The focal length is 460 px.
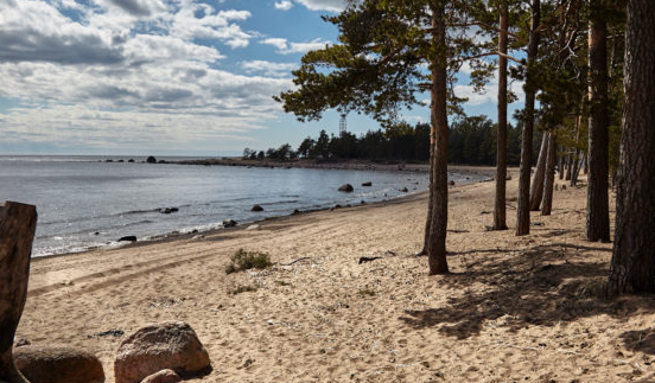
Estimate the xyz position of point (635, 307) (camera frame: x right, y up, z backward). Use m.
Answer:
(4.44, -1.67, -6.29)

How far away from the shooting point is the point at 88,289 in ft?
45.3

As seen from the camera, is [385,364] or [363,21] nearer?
[385,364]

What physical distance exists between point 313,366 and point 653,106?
20.4ft

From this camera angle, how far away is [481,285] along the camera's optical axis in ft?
31.1

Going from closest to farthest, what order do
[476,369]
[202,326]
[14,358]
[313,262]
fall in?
1. [476,369]
2. [14,358]
3. [202,326]
4. [313,262]

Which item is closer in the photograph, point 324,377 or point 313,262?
point 324,377

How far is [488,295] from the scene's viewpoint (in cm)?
871

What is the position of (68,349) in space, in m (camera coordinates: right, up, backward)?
(-3.84, -2.36, -7.36)

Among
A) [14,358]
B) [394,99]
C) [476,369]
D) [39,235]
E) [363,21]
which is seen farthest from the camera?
[39,235]

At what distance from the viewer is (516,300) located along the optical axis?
26.3 feet

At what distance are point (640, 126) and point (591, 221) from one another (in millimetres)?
5508

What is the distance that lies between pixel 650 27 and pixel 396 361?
20.1 feet

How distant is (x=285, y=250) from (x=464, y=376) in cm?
1260

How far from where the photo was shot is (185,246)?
2146cm

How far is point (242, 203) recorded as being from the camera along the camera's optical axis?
43.5m

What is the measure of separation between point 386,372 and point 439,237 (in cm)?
518

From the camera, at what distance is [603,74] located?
10210 millimetres

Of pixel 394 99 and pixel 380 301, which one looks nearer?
pixel 380 301

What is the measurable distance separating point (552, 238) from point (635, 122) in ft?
21.4

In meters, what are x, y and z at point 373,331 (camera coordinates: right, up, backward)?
(0.81, -2.38, -7.89)

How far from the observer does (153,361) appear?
22.6 feet

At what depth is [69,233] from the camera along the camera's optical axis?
27853 mm
